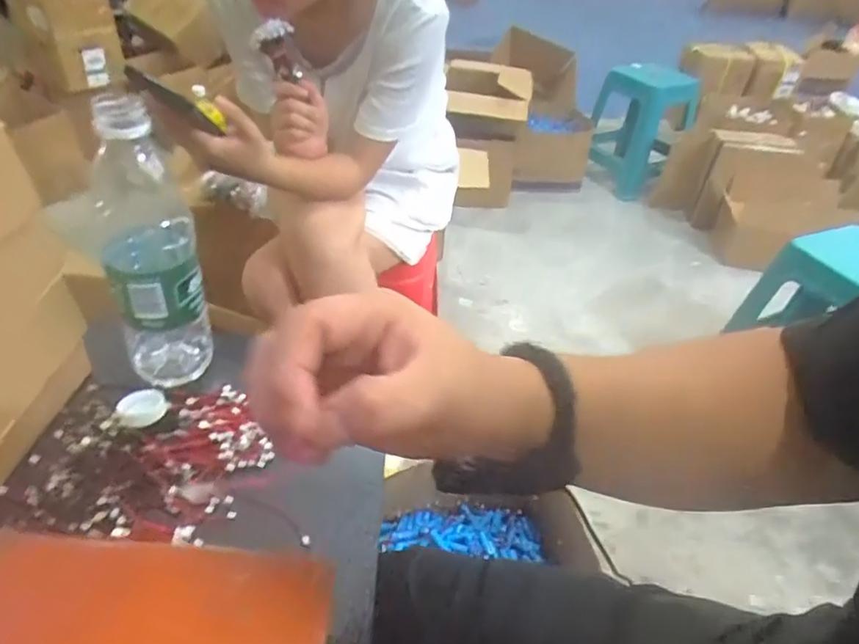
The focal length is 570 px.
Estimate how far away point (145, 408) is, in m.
0.432
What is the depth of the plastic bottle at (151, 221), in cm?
42.8
